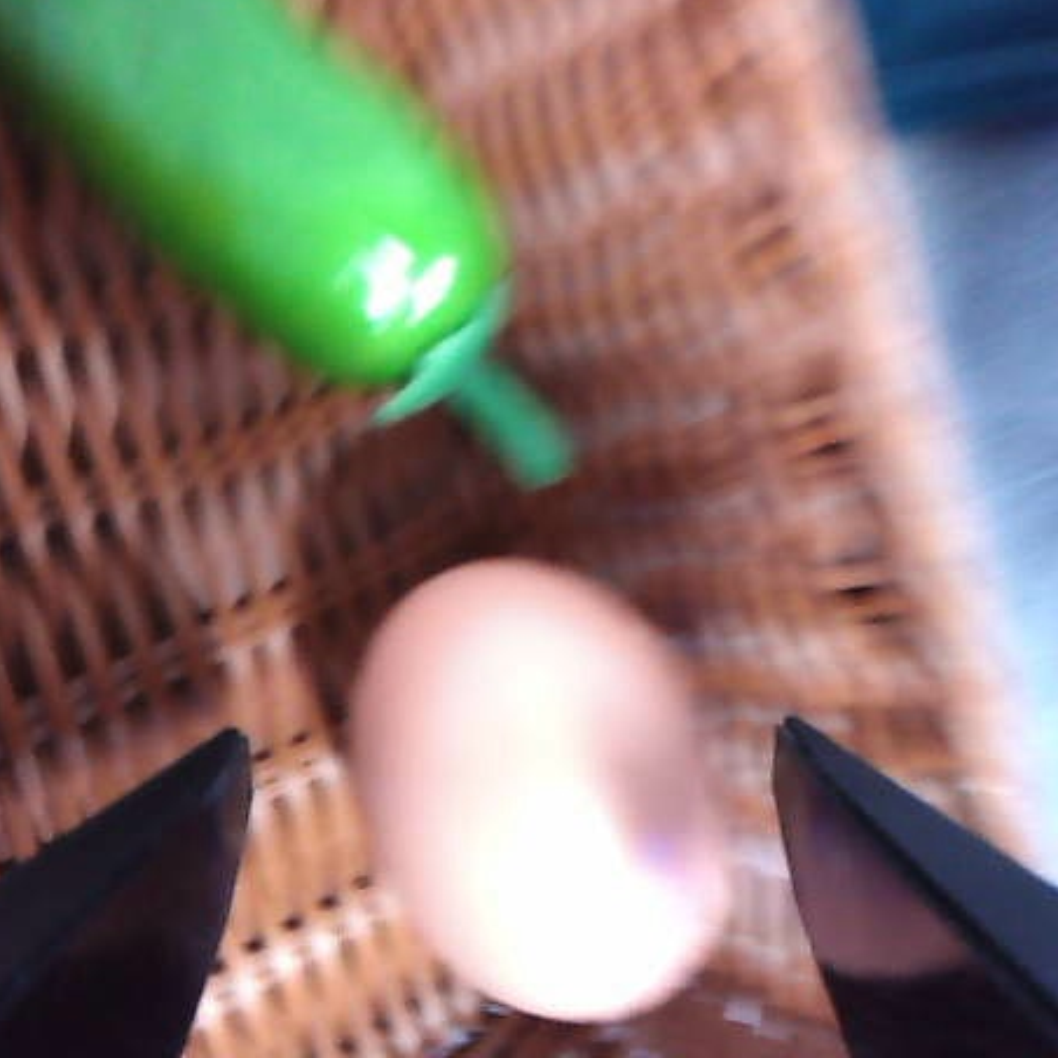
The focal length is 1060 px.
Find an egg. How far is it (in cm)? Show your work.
Pixel: (544, 785)
Endpoints: (369, 832), (709, 754)
Size in pixels = √((709 − 369)² + (832 − 754)²) = 349 px
Actual size ≈ 4.1 cm
Depth = focal length × actual size / size in pixels = 1060 × 4.1 / 349 = 12.5 cm
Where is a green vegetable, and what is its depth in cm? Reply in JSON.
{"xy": [230, 157], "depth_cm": 10.7}
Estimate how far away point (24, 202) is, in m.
0.13
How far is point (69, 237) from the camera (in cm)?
12.9
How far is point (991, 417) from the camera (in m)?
0.21
